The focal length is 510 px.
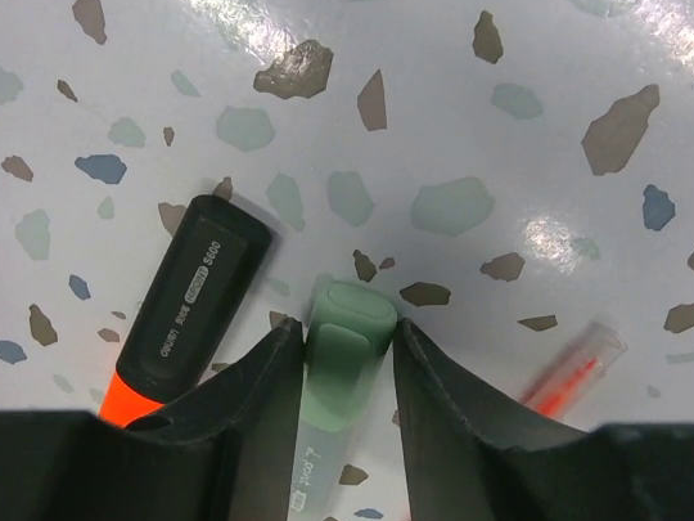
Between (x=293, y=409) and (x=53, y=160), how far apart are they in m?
0.101

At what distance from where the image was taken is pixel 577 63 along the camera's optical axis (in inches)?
4.16

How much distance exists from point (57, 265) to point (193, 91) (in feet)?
0.275

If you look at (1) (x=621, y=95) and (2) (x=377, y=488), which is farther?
(2) (x=377, y=488)

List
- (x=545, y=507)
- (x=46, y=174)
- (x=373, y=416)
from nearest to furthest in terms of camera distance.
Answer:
(x=545, y=507) → (x=46, y=174) → (x=373, y=416)

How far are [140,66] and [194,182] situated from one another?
0.032m

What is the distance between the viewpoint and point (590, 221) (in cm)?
12.2

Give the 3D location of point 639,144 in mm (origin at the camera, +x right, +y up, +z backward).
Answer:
(65, 26, -111)

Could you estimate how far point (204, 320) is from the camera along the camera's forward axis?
149mm

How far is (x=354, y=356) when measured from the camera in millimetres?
139

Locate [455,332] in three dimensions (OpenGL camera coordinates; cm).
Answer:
(3.2, -2.1, -14.8)

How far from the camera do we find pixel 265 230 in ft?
0.458

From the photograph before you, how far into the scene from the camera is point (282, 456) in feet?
0.322

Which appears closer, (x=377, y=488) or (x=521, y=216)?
(x=521, y=216)

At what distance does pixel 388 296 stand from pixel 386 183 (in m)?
0.035

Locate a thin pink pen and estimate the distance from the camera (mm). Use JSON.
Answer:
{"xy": [569, 373], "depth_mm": 146}

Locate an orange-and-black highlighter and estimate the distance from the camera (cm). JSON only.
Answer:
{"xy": [189, 292], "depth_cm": 14.4}

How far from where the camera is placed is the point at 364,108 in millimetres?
120

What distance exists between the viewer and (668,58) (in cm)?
10.1

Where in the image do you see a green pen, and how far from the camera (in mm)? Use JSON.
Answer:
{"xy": [342, 395], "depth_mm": 147}
